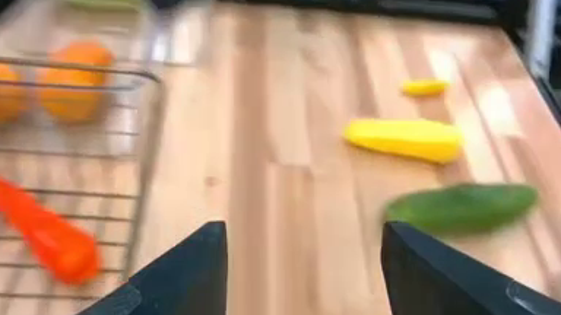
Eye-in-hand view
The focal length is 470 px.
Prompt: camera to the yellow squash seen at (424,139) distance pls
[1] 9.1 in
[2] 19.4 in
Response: [2]

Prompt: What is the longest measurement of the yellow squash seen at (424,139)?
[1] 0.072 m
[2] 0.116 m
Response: [2]

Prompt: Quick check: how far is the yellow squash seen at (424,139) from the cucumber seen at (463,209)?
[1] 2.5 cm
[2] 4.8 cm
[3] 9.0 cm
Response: [3]

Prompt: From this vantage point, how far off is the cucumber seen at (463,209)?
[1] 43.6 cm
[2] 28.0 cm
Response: [1]

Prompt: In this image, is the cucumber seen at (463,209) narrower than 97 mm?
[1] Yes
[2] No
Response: [1]

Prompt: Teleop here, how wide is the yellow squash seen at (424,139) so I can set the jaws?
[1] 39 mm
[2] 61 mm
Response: [1]

